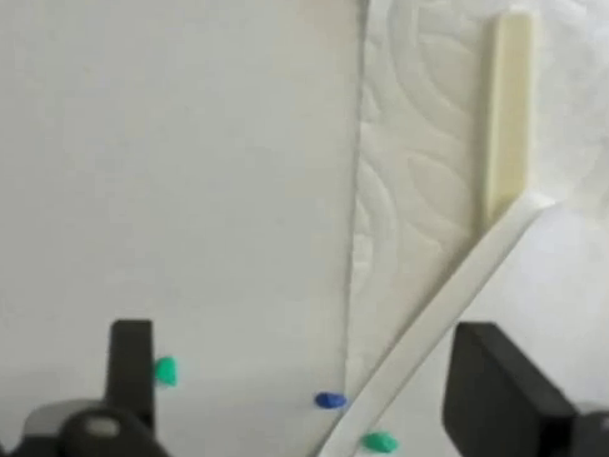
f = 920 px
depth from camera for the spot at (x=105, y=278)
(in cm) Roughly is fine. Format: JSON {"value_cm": 21}
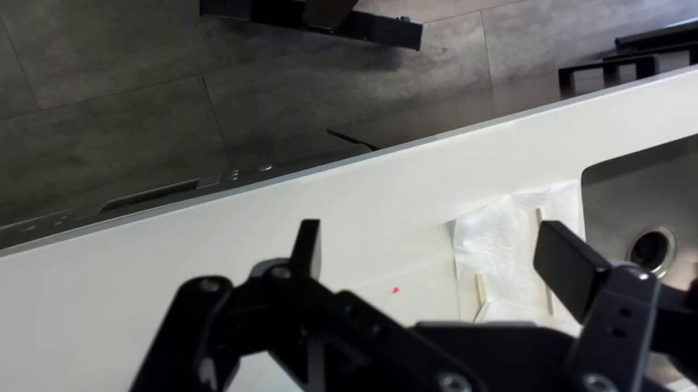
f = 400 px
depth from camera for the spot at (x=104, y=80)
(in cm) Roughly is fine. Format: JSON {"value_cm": 115}
